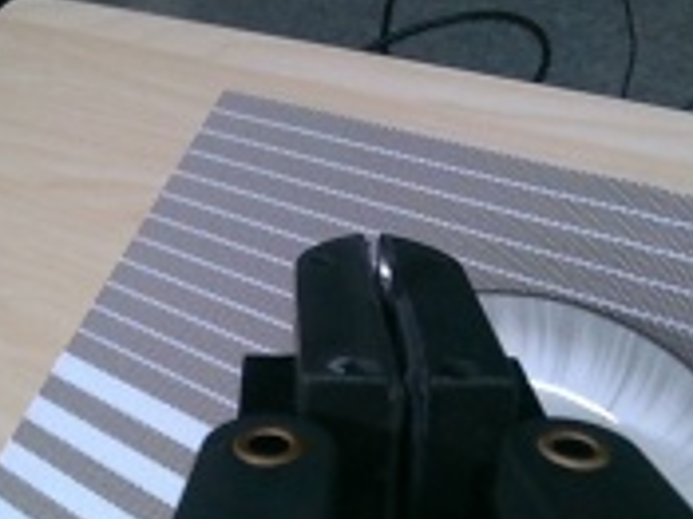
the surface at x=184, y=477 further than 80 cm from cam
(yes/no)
no
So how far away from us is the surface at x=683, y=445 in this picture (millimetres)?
around 271 mm
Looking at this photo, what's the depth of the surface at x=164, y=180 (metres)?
around 0.419 m
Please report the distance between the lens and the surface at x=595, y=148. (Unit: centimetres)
around 34.7 cm
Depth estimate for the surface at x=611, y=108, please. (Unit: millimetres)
around 354 mm
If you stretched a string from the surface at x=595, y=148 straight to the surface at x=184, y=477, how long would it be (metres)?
around 0.209 m
